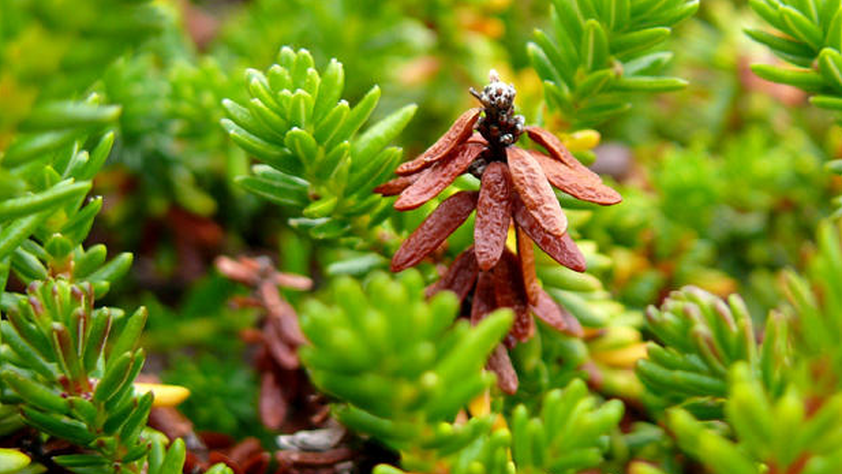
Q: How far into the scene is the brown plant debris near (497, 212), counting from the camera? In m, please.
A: about 0.073 metres
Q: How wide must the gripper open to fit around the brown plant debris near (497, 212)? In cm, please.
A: about 1.2 centimetres
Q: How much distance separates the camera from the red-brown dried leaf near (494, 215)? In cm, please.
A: about 7.3 centimetres
